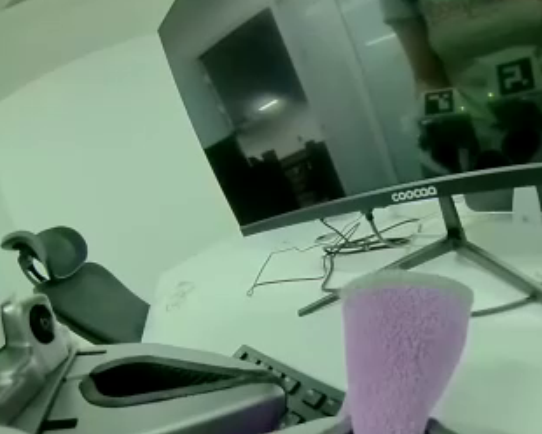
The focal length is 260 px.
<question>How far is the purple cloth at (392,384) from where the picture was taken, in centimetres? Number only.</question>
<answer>7</answer>
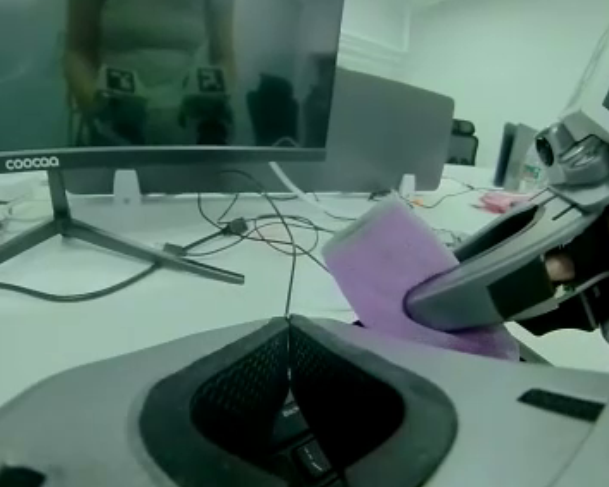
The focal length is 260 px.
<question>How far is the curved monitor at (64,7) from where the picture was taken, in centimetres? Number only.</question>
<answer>9</answer>
